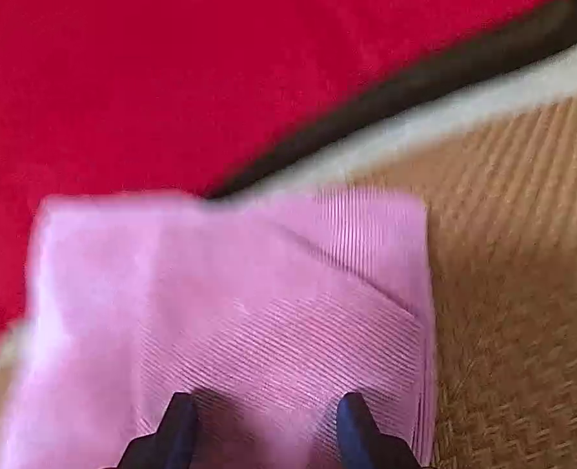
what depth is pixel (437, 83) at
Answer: 26.4 centimetres
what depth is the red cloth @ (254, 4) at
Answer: 28.2 centimetres
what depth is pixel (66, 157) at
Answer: 38.4 centimetres
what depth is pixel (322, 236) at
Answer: 17.7 centimetres
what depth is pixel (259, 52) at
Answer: 29.4 centimetres
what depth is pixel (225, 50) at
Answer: 30.2 centimetres
